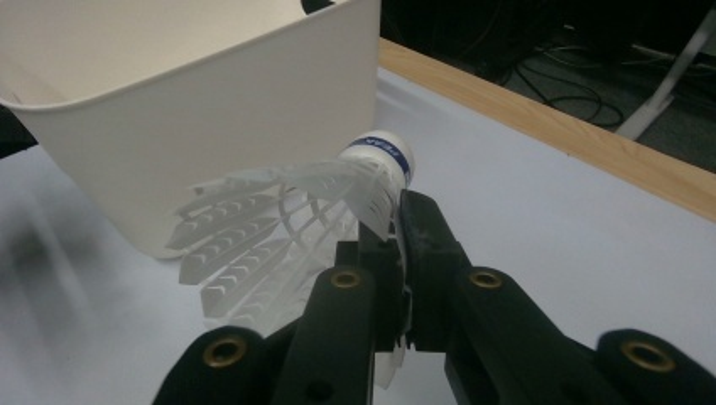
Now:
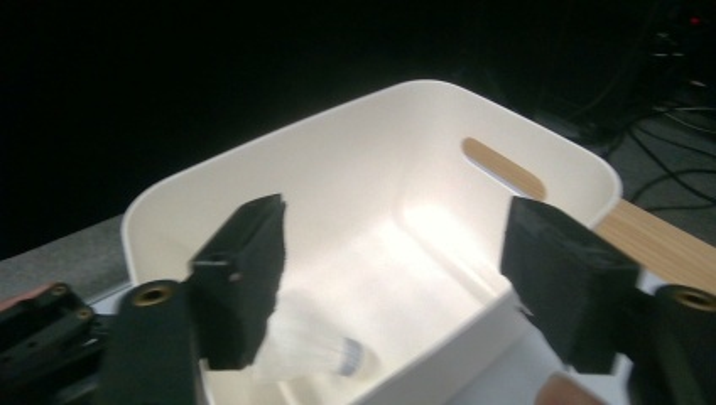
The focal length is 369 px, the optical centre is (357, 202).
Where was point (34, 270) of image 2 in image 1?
out of view
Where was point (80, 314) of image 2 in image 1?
moved
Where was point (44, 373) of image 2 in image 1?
out of view
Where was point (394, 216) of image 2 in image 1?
hidden
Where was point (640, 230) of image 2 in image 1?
[467, 88]
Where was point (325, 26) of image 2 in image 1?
out of view
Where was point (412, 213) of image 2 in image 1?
hidden
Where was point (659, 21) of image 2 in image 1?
out of view
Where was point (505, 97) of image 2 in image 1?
[405, 40]
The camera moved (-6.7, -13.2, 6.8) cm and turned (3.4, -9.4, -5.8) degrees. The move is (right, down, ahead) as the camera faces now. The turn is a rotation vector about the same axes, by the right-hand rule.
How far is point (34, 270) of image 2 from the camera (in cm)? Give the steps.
In image 1: out of view, so can't triangulate
Estimated depth ≈ 120.1 cm
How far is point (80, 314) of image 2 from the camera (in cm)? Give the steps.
In image 1: it moved, so can't triangulate
Estimated depth ≈ 19.7 cm
